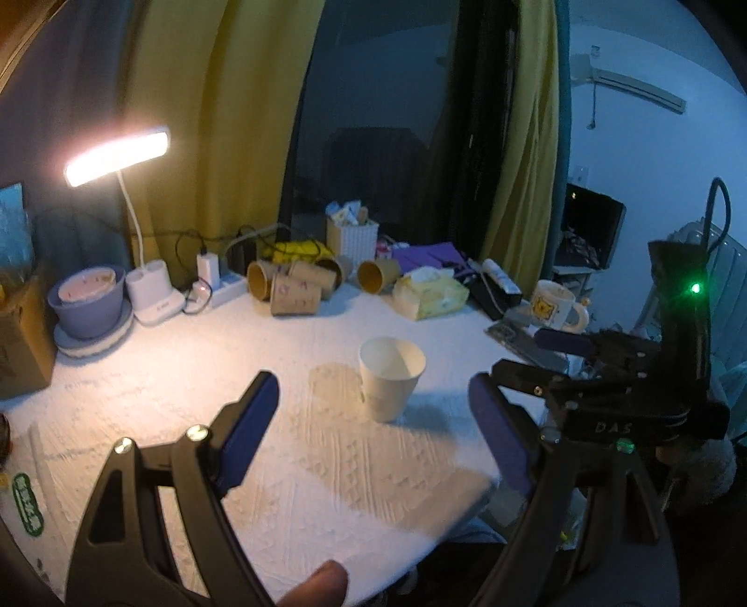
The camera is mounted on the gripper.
Q1. Can I get the width of the white paper cup at (390,381)? Reply in plain English.
A1. The width across the white paper cup at (390,381) works out to 5.8 cm.

Q2. Between the white paper cup at (390,381) and the white tablecloth at (163,387), how far is it? Reply in plain English.
A2. The distance separating the white tablecloth at (163,387) and the white paper cup at (390,381) is roughly 28.8 cm.

Q3. Need the white paper cup at (390,381)'s length. Reply in plain English.
A3. From one end to the other, the white paper cup at (390,381) is roughly 10.0 cm.

